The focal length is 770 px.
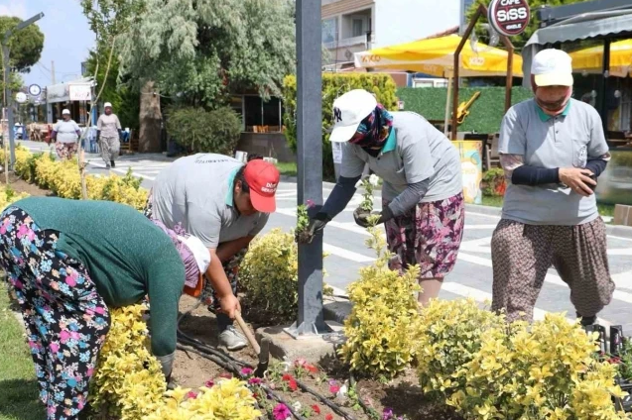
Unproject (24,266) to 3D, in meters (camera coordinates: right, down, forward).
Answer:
(-1.19, 0.23, 3.17)

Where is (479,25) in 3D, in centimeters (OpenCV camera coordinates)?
(439, -496, 2067)

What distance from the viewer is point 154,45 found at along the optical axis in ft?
76.6

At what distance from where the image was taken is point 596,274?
4010 millimetres

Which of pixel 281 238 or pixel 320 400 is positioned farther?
pixel 281 238

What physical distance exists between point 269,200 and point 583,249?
5.41 ft

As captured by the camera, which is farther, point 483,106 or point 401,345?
point 483,106

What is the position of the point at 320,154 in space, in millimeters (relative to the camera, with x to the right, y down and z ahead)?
(30, -333, 4587)

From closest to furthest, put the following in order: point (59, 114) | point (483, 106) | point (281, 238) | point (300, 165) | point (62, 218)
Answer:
1. point (62, 218)
2. point (300, 165)
3. point (281, 238)
4. point (483, 106)
5. point (59, 114)

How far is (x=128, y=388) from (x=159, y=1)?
22.0m

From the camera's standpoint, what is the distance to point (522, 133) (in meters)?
3.95

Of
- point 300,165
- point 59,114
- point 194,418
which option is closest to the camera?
point 194,418

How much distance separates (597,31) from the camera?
34.0 ft

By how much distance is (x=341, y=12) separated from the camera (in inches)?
1367

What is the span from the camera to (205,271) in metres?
3.63

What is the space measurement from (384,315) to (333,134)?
38.3 inches

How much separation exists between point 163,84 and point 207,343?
2032 centimetres

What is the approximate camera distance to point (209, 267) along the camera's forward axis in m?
3.63

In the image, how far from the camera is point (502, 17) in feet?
38.3

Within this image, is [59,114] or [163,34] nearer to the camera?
[163,34]

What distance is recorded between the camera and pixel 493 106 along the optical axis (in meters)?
22.7

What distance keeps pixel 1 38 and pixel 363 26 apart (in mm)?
19799

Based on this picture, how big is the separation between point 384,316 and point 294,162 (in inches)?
794
